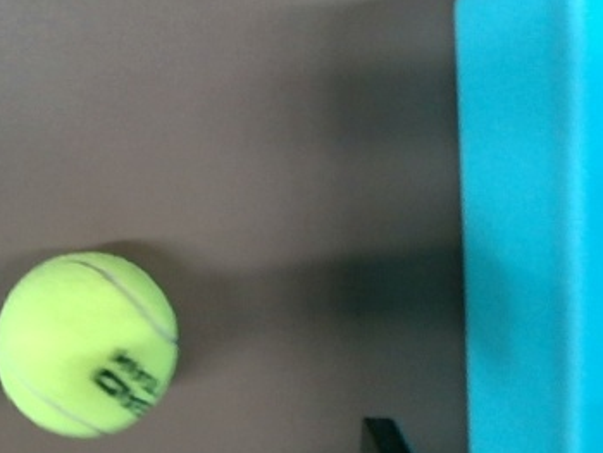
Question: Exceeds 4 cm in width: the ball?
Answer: yes

